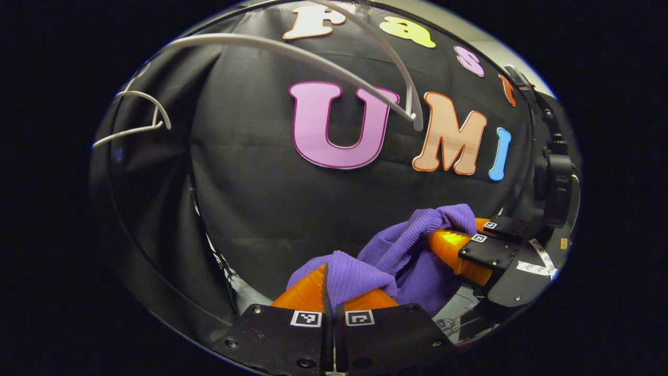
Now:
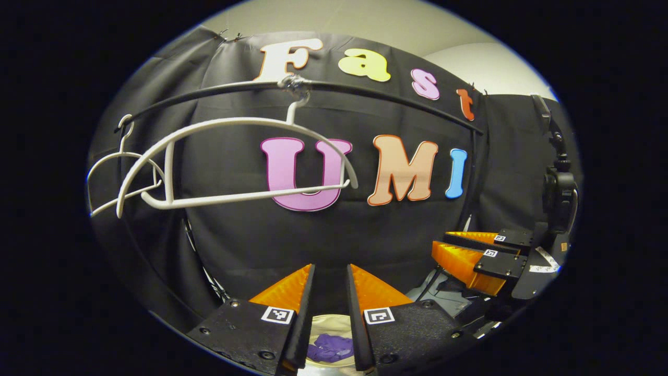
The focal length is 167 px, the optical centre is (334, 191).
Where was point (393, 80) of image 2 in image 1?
[438, 49]
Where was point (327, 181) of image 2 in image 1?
[368, 134]
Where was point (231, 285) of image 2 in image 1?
[237, 257]
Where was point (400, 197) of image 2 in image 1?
[446, 166]
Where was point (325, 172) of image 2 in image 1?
[366, 122]
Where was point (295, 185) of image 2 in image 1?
[327, 135]
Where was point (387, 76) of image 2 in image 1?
[432, 44]
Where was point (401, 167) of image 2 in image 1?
[451, 132]
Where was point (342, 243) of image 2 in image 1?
[375, 214]
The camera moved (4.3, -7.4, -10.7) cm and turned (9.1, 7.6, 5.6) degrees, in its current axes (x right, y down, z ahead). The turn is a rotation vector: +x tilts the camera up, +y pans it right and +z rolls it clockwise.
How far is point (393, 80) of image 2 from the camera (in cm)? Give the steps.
Same point in image 1: (438, 49)
Lens distortion: too large to triangulate
Estimated depth: about 53.7 cm
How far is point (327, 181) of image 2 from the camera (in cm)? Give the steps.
Same point in image 1: (368, 134)
Lens distortion: too large to triangulate
Estimated depth: about 58.2 cm
